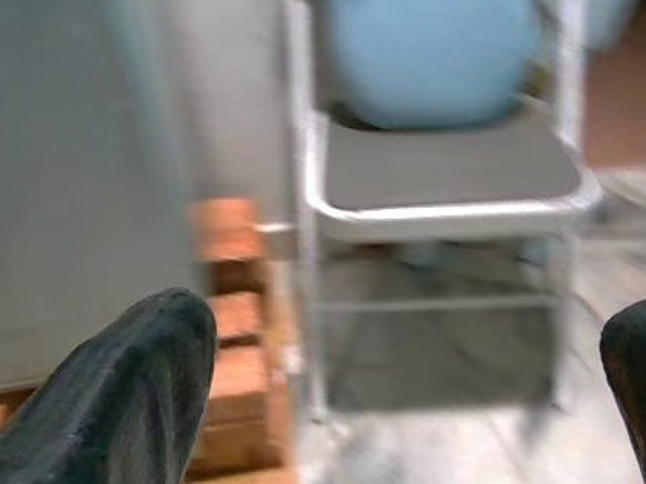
Q1. Along the viewing direction, how far away is the spot at pixel (556, 202)?
[A] 110.9 centimetres [B] 78.4 centimetres [C] 156.6 centimetres
A1. B

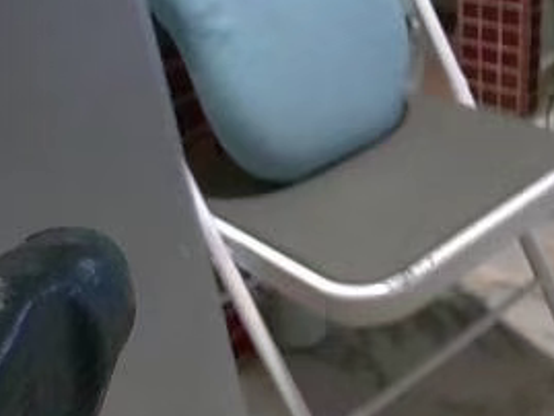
Q2. Along the viewing direction, how far away is the spot at pixel (336, 23)?
[A] 62.3 centimetres [B] 97.6 centimetres
A2. B

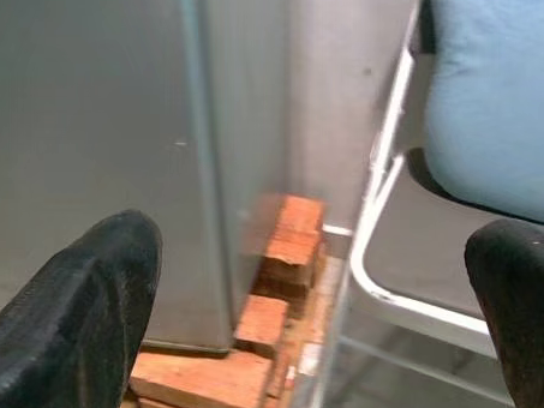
Q3. Along the viewing direction, how far away is the spot at pixel (323, 373)?
[A] 134.0 centimetres [B] 80.8 centimetres
A3. B

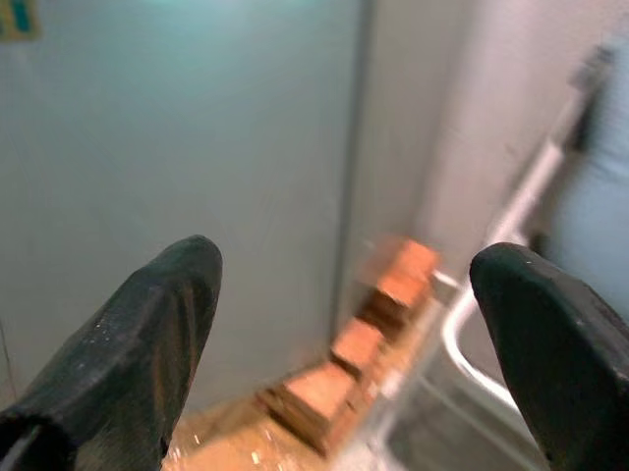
Q4. Along the viewing direction, how far away is the spot at pixel (204, 69)?
[A] 32.4 centimetres [B] 14.6 centimetres [C] 9.8 centimetres [D] 21.7 centimetres
A4. A

